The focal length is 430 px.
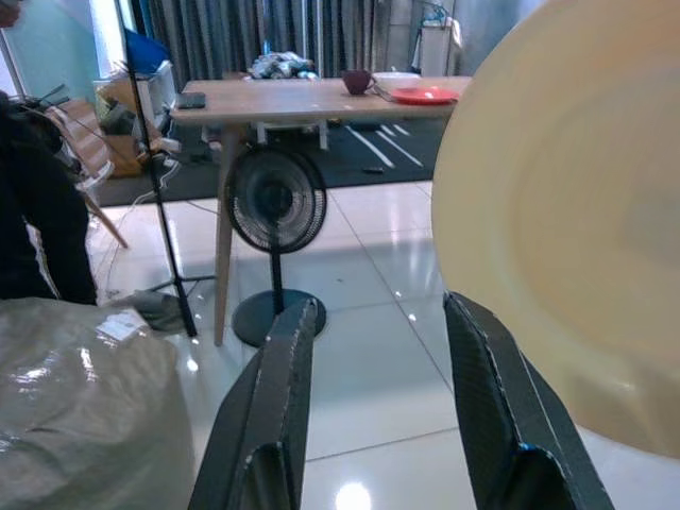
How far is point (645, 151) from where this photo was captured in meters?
0.166

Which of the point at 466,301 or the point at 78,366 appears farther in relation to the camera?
the point at 78,366

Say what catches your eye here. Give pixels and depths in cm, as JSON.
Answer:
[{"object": "dark cup", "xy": [355, 81], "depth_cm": 122.8}, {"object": "red plate", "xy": [424, 97], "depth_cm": 111.4}, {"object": "wooden table", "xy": [308, 101], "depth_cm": 111.6}]

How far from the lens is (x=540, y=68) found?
0.178 m

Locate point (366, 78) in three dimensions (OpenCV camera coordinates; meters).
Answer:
(0.064, -0.498, 1.219)

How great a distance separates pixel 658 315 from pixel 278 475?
155mm

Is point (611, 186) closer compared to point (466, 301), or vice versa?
point (466, 301)

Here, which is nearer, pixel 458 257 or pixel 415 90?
pixel 458 257

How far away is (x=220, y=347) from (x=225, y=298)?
0.506 ft

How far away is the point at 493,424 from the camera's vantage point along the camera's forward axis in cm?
7.4

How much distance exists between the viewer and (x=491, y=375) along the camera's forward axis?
0.255ft

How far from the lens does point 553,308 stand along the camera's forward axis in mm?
177

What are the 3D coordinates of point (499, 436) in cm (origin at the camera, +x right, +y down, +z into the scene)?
(2.6, 3.0, 7.1)

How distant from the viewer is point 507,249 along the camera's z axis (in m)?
0.189

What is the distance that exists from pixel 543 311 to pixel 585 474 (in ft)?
0.414

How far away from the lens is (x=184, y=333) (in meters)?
1.315

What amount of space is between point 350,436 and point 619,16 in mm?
984

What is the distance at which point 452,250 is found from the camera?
205 mm
